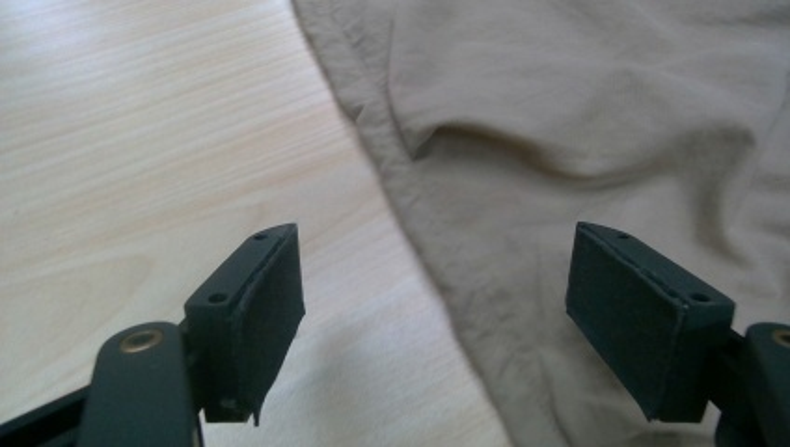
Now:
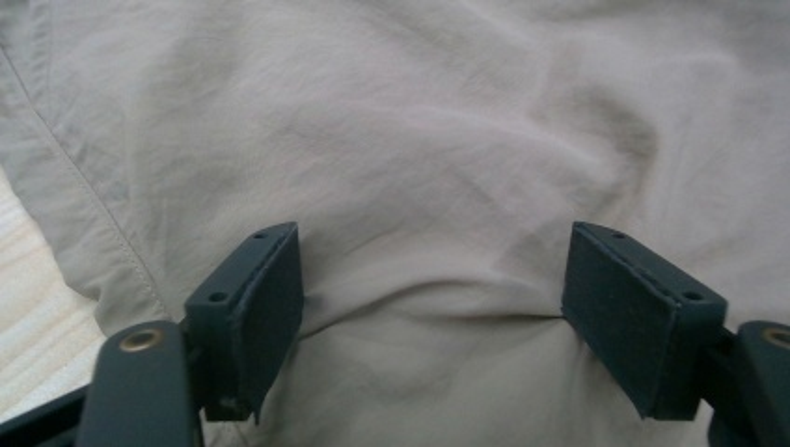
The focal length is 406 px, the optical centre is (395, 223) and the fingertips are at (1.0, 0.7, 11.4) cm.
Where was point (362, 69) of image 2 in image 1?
[660, 35]
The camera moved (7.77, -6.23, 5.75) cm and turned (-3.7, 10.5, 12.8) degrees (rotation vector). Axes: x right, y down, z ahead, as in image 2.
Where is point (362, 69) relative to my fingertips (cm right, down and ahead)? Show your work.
Same point in image 1: (660, 35)
Lens distortion: small
Corrected for the turn = (660, 35) rotated by (3.7, -10.5, -12.8) degrees = (525, -24)
Disparity in x = 525 - 362 = 163 px
Pixels from centre = 525 - 395 = 130 px
Depth = (focal length * move right - pixels from centre * move ahead) / disparity = (406 * 7.77 - 130 * 5.75) / 163 = (3154.62 - 747.5) / 163 = 2407.12 / 163 = 14.8 cm
Right of the camera = (x - centre x) * depth / focal length = (362 - 395) * 14.8 / 406 = -1.2 cm
Down from the camera = (y - centre y) * depth / focal length = (69 - 223) * 14.8 / 406 = -5.6 cm
From the fingertips = (right, down, depth) - fingertips = (-1.2, -5.6, 14.8) - (1.0, 0.7, 11.4) = (-2.2, -6.3, 3.4) cm
Would closing now pinch that exact spot? no
